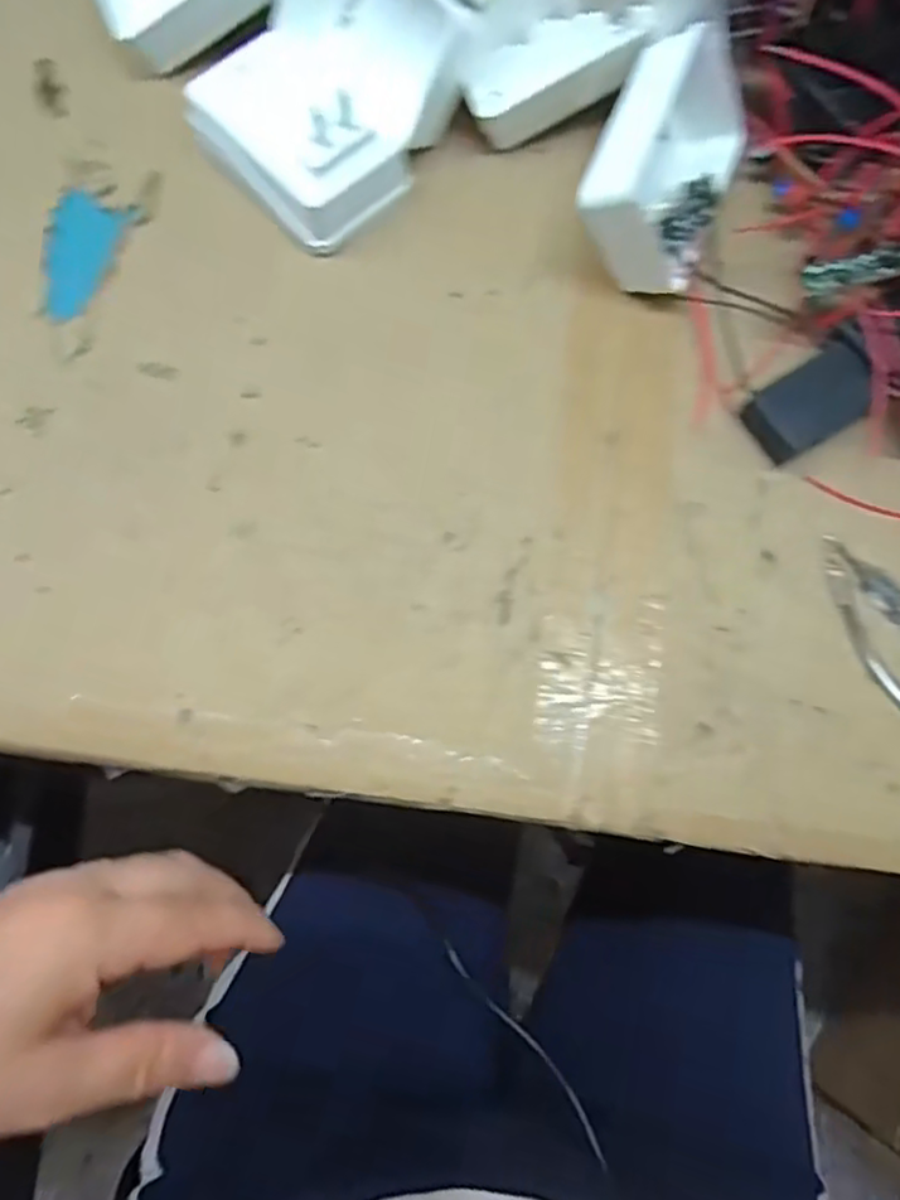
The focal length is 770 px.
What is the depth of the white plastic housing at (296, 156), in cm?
32.8
